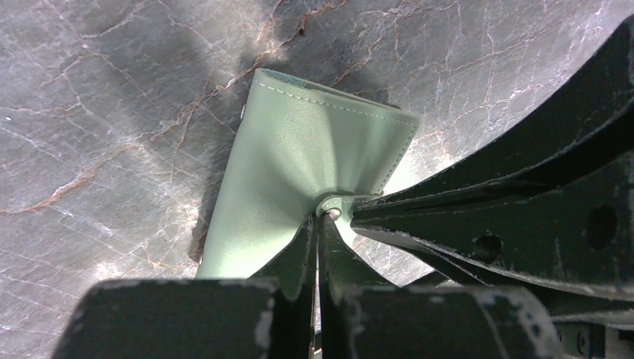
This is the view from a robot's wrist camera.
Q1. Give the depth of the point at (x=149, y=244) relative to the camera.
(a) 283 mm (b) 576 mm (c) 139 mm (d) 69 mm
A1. c

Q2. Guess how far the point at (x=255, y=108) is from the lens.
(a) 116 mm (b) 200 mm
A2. a

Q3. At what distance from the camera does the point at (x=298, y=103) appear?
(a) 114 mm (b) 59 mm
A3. a

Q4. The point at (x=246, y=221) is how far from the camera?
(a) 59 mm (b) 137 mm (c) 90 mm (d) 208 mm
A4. b

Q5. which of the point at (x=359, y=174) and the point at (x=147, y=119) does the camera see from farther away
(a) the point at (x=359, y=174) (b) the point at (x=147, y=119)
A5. a

